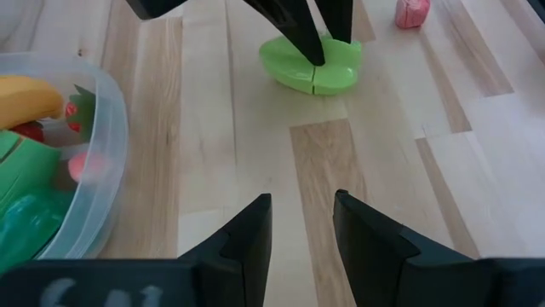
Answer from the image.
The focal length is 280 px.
The lateral correction needed for the tupperware is to the left.
The up/down offset of the tupperware from the tool axis, in the tool frame, is 4 centimetres down.
Looking down the gripper's axis, the fingertips are behind the tupperware by 3 centimetres.
To face the yellow banana head-on, the arm should shift in its camera frame up.
With respect to the gripper tips, the lateral displacement of the red strawberry at (71,111) is 16 centimetres left.
